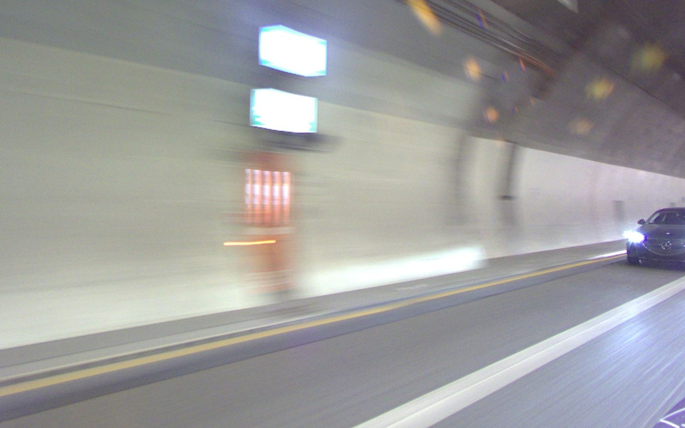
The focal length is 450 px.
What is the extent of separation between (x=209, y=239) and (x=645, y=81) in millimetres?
15935

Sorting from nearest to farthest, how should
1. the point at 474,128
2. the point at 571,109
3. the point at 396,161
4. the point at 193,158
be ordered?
1. the point at 193,158
2. the point at 396,161
3. the point at 474,128
4. the point at 571,109

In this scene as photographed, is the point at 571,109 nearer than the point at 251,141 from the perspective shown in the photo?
No

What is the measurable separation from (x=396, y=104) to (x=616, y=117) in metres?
11.9

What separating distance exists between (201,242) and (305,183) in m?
1.97

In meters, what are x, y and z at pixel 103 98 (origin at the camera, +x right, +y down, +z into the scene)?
(-2.73, -1.26, 4.90)

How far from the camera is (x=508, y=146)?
12328 mm

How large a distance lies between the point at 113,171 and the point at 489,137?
30.4ft

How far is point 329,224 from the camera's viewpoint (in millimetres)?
7333

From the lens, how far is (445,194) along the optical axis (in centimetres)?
965

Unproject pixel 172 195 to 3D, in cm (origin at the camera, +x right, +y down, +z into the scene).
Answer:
(-217, -22, 554)

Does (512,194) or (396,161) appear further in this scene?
(512,194)

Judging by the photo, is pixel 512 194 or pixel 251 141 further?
pixel 512 194

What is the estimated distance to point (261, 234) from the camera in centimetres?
650

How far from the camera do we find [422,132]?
891 cm

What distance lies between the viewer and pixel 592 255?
1285 cm

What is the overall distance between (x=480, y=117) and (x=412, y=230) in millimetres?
3939

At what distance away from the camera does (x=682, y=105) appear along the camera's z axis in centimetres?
1928

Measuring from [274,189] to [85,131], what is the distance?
2.61 m

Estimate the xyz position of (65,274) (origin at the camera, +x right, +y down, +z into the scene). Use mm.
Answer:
(-2955, 625, 4599)

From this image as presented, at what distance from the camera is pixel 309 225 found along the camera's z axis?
703 centimetres

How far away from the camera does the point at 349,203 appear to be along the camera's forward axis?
7.69 meters

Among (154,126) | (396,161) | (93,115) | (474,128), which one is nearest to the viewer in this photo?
(93,115)
